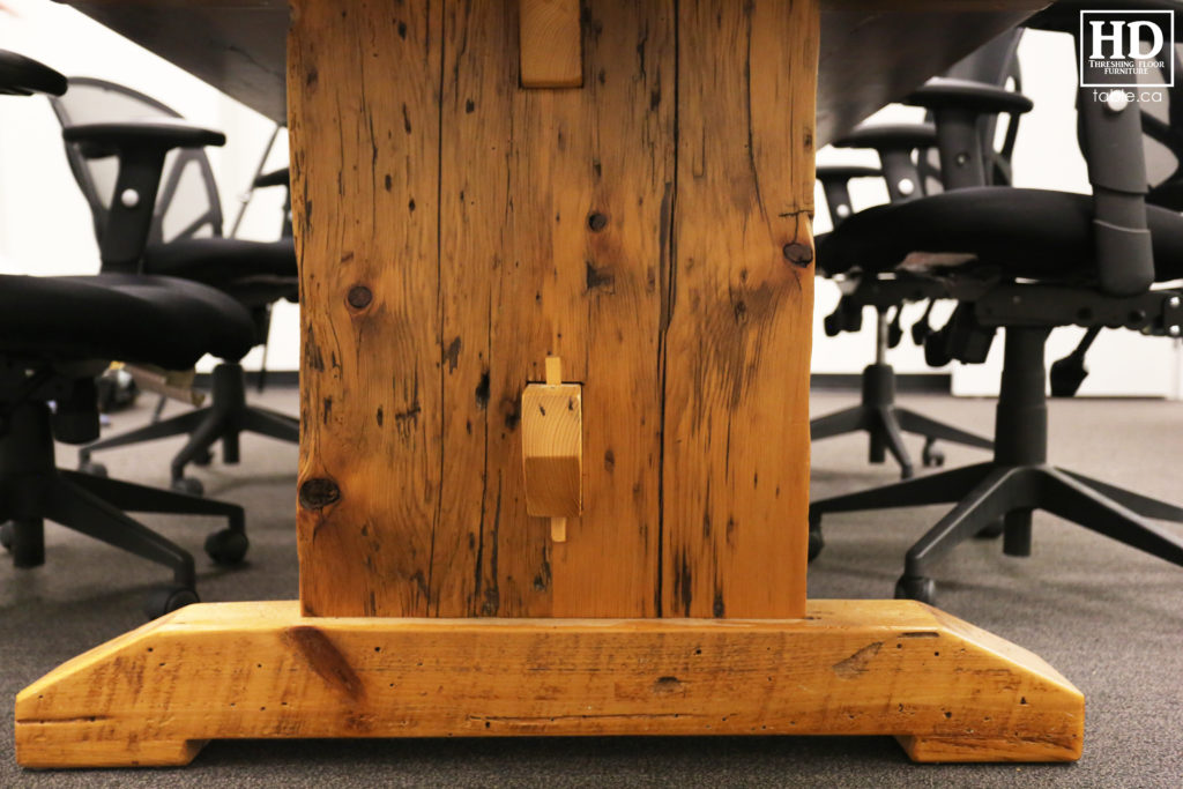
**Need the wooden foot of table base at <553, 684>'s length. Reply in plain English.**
The physical length of the wooden foot of table base at <553, 684> comes to roughly 76.1 centimetres.

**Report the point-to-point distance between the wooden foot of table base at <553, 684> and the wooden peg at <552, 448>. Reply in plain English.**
Between the wooden foot of table base at <553, 684> and the wooden peg at <552, 448>, the distance is 17.4 centimetres.

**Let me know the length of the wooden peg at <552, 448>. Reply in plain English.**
End to end, the wooden peg at <552, 448> spans about 13.3 centimetres.

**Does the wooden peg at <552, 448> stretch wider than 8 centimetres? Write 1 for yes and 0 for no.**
0

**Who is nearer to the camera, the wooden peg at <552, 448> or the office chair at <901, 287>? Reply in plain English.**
From the camera's viewpoint, the closer of the wooden peg at <552, 448> and the office chair at <901, 287> is the wooden peg.

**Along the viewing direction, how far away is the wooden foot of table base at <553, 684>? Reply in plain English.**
Seen from the camera, the wooden foot of table base at <553, 684> lies at a depth of 94.2 centimetres.

